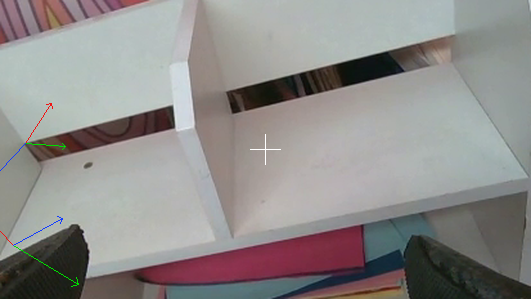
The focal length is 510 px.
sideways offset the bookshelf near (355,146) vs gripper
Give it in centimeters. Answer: right by 7.5cm
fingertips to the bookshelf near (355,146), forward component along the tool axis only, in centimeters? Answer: 17.2cm
